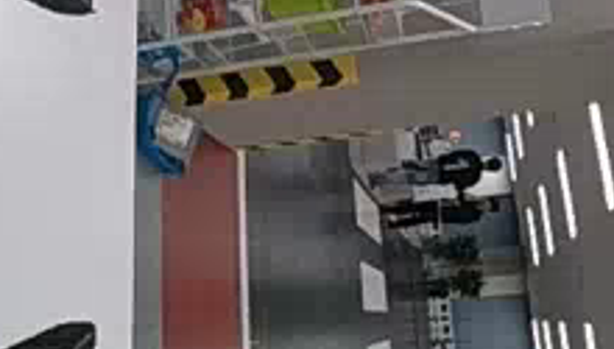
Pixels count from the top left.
Tell me if pixel x=87, y=205 is nearer to the camera than 30 cm. Yes or no?
No
between pixel x=367, y=339 and pixel x=62, y=124 which is further from camera
Pixel x=367, y=339
Depth check: which is nearer the camera, pixel x=171, y=194 or pixel x=46, y=216?
Pixel x=46, y=216
Give an estimate of the distance between pixel x=87, y=205 and pixel x=367, y=339. Answer in cm. Roughly is fine.
Around 655 cm
how much further back is pixel x=456, y=342 compared to pixel x=146, y=199
Answer in cm. Roughly is fine.
Around 774 cm
Distance from pixel x=171, y=194 to pixel x=62, y=124? Answer in cm. Roughly is fine.
Around 215 cm
